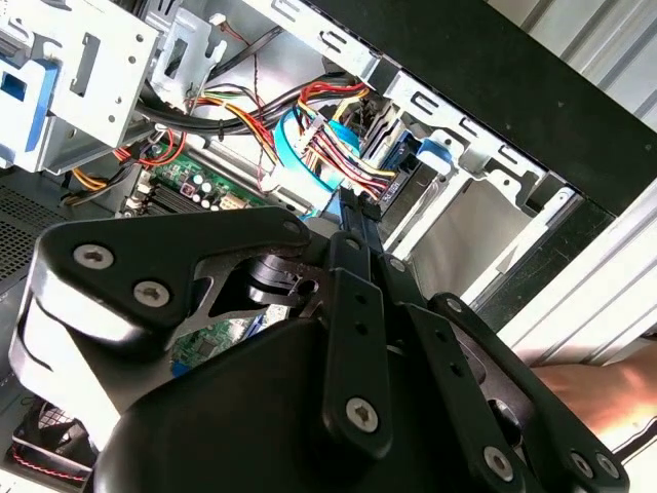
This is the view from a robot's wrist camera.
- Distance from the surface at x=585, y=201 to the surface at x=410, y=47?
A) 4.3 in
B) 9.1 in
- A
- Distance from the surface at x=294, y=283 to the surface at x=161, y=167?
A) 5.6 in
B) 24.4 in
C) 11.7 in
D) 2.7 in
- C
- Distance from the surface at x=320, y=326 to the surface at x=299, y=469?
A) 8.2 in
B) 4.5 in
C) 1.4 in
D) 2.5 in
- C
